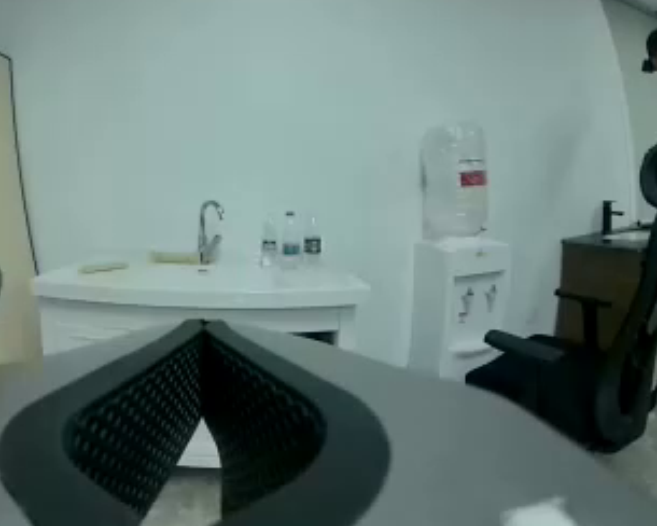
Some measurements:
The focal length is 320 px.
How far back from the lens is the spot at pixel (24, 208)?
About 1.06m.
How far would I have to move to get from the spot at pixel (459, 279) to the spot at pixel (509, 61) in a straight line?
About 1.22m.
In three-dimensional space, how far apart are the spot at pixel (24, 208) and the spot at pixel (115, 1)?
About 1.13m.
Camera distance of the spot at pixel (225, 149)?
About 1.27m.
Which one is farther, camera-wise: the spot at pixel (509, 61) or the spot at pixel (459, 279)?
The spot at pixel (509, 61).
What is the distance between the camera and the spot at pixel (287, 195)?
About 1.37m.
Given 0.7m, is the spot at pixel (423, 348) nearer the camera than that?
No.
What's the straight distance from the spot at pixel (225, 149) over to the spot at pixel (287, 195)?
About 0.33m.
